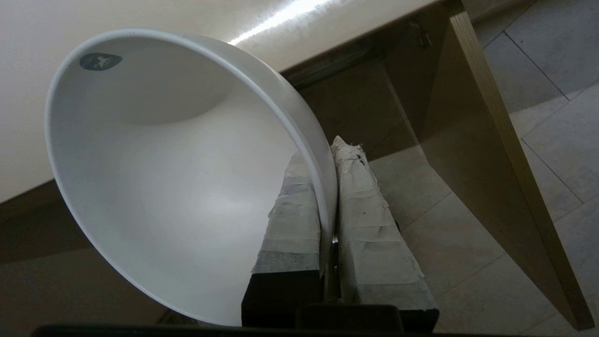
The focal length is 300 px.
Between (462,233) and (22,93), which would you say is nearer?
(22,93)

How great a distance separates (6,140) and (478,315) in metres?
1.65

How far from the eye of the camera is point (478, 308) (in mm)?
1319

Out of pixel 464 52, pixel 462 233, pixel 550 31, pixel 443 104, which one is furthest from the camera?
pixel 462 233

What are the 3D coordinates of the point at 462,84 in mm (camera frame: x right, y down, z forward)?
(191, -101, 356)

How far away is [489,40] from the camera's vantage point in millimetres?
1039

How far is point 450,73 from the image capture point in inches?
14.75

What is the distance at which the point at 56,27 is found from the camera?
31.5 cm

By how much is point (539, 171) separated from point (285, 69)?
123.8 cm

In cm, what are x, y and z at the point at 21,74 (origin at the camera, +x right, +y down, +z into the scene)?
(-31.9, -10.8, 33.7)

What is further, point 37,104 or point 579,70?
point 579,70

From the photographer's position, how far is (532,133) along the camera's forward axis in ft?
3.60

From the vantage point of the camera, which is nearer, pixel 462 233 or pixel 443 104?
pixel 443 104

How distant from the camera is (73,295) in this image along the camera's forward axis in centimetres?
107.2

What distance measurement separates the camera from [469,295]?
1305 millimetres

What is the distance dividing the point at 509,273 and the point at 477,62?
1.27 meters

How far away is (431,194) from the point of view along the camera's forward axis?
1.18m

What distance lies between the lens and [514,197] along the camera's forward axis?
14.28 inches

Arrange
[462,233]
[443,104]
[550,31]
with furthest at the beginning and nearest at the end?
1. [462,233]
2. [550,31]
3. [443,104]

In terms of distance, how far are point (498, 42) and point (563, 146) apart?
0.46m

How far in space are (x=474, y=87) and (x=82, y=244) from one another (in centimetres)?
137.0

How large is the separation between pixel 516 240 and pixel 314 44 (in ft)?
1.34

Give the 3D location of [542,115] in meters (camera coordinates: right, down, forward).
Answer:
(0.872, -0.194, 1.079)
